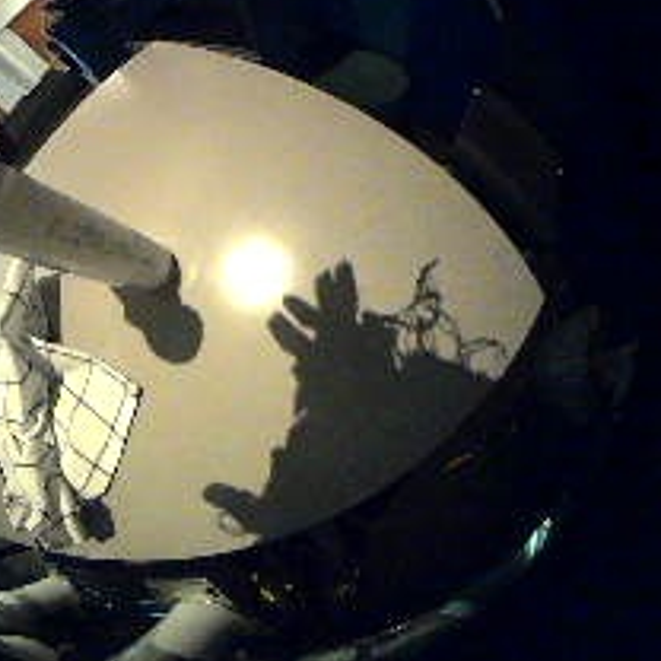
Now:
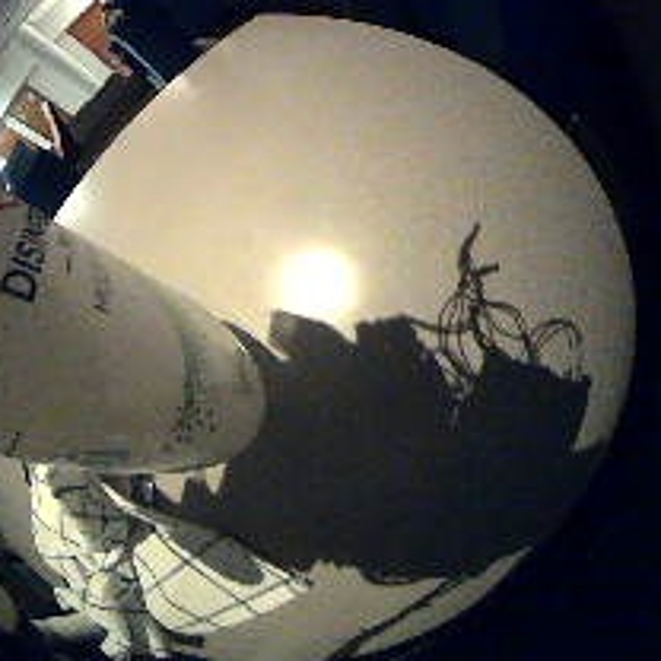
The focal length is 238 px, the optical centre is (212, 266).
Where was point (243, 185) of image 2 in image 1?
[109, 170]
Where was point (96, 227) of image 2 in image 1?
hidden
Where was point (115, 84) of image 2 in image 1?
[52, 80]
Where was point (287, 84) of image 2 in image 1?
[145, 104]
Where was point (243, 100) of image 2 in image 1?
[121, 116]
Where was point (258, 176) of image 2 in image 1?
[117, 164]
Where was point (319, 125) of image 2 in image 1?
[150, 132]
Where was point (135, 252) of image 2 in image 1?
hidden
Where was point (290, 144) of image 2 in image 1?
[134, 145]
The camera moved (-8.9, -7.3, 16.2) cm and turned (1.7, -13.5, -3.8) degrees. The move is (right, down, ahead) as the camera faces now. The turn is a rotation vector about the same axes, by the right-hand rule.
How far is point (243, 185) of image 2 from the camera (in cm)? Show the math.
Same point in image 1: (109, 170)
Lens distortion: too large to triangulate
Estimated depth ≈ 19.2 cm
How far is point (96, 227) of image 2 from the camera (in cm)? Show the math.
Same point in image 1: hidden, so can't triangulate
Estimated depth ≈ 33.0 cm
